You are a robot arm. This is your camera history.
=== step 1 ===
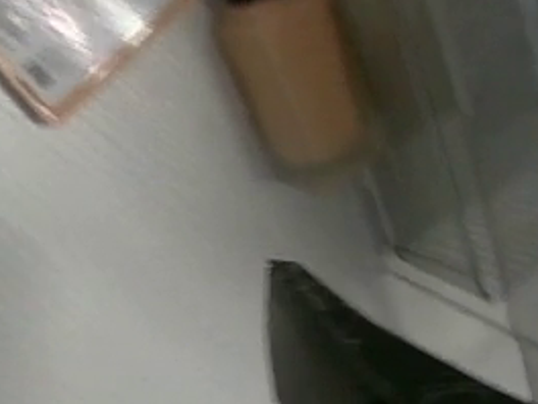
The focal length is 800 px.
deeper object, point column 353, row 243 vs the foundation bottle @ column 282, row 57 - point column 353, row 243
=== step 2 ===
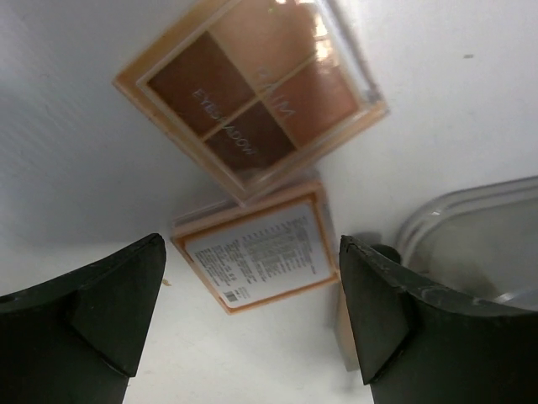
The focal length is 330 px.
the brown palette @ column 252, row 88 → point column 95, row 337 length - 3 in
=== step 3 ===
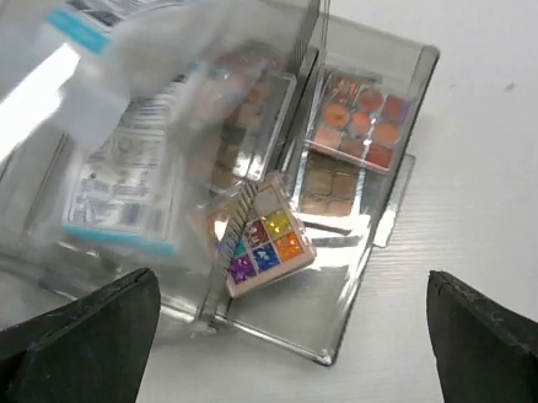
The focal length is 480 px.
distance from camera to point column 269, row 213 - 14 in
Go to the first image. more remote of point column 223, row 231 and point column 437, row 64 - point column 223, row 231
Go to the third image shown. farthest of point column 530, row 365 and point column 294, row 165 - point column 294, row 165
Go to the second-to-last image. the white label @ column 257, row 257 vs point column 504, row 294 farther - the white label @ column 257, row 257
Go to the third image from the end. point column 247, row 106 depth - 11 in
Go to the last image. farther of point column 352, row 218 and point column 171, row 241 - point column 352, row 218
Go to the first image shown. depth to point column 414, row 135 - 11 in
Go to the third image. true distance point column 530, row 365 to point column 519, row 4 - 19 in
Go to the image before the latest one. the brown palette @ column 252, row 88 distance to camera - 4 in
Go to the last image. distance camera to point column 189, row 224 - 11 in
